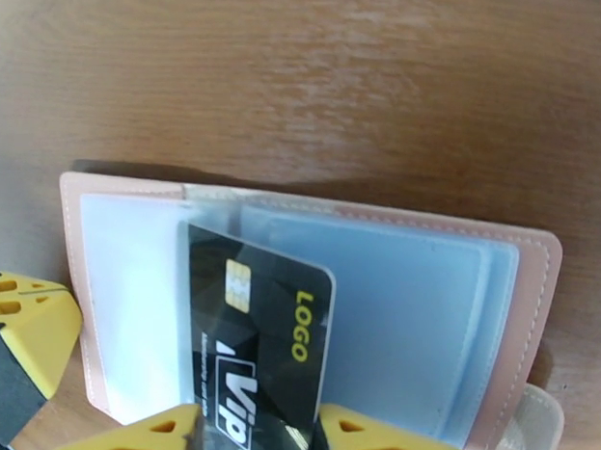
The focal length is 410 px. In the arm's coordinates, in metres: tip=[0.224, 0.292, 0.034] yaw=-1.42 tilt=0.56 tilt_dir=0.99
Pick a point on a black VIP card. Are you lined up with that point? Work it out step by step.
Black VIP card: pixel (261, 304)
Spot straight below the gripper: (281, 407)
Gap right in the picture ≈ -0.004 m
Gap up in the picture ≈ 0.028 m
Picture right, in the arm's axes = (cos(yaw), sin(yaw)) = (cos(-1.42), sin(-1.42)) = (0.150, -0.989)
Picture up, in the arm's axes = (-sin(yaw), cos(yaw)) = (0.989, 0.150)
Move = gap right * picture right + gap up * picture up = -0.004 * (0.150, -0.989) + 0.028 * (0.989, 0.150) = (0.027, 0.008) m
Goal = tip + move = (0.224, 0.292) + (0.027, 0.008) = (0.251, 0.300) m
Length of the move = sqrt(0.027^2 + 0.008^2) = 0.028 m
Lined up (within 0.02 m)? 0.028 >= 0.02, so no
